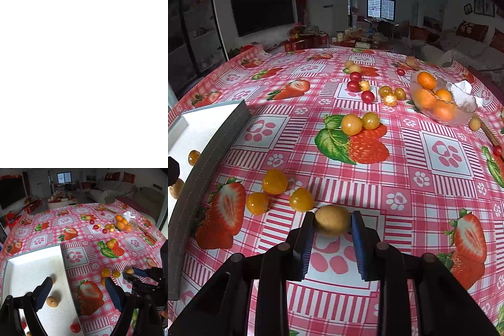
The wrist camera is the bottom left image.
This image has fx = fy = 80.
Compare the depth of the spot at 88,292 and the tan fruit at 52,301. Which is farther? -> the spot at 88,292
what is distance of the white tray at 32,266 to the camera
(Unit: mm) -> about 208 mm
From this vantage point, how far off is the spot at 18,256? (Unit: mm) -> about 195 mm
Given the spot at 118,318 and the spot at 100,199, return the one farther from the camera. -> the spot at 100,199
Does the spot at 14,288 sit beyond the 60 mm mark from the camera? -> yes
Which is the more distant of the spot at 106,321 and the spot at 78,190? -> the spot at 78,190
